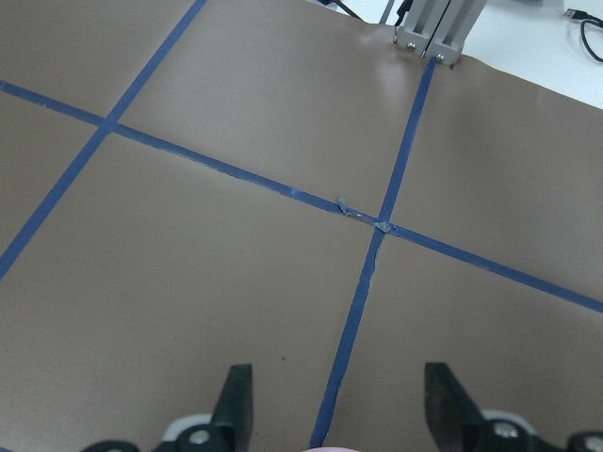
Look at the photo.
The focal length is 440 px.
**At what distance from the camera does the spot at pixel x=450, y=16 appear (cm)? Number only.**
41.4

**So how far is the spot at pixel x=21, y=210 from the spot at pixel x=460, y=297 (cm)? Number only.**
34.3

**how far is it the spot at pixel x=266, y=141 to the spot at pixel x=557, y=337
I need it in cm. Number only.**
28.8

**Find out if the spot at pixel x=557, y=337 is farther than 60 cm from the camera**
No

